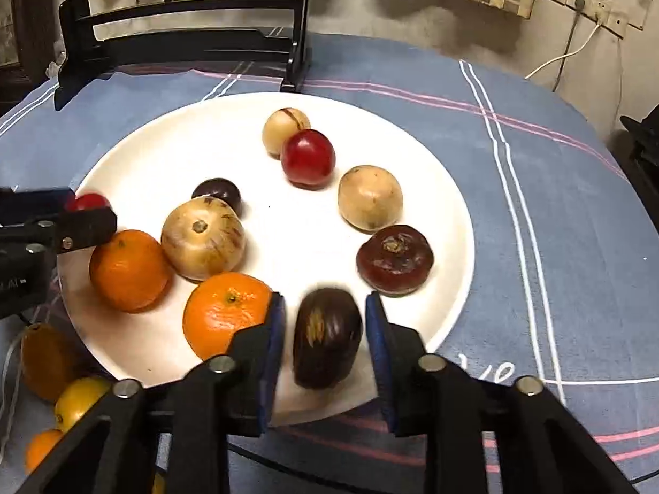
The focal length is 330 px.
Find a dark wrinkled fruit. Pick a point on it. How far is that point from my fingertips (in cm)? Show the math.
Where the fingertips would meet: at (330, 309), depth ≈ 12.9 cm
Dark wrinkled fruit: at (396, 261), depth ≈ 17.0 cm
Forward = object depth − fingertip depth = 17.0 − 12.9 = 4.1 cm
Right of the fingertips ≈ 3.5 cm
Down from the fingertips ≈ -1.4 cm
Total distance = √(forward² + right² + down²) = √(4.1² + 3.5² + (-1.4)²) = 5.6 cm
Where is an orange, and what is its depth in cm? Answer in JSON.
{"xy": [229, 302], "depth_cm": 12.6}
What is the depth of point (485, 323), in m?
0.167
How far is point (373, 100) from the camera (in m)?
0.326
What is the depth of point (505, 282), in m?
0.185
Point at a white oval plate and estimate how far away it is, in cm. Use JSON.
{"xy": [300, 247], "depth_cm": 20.0}
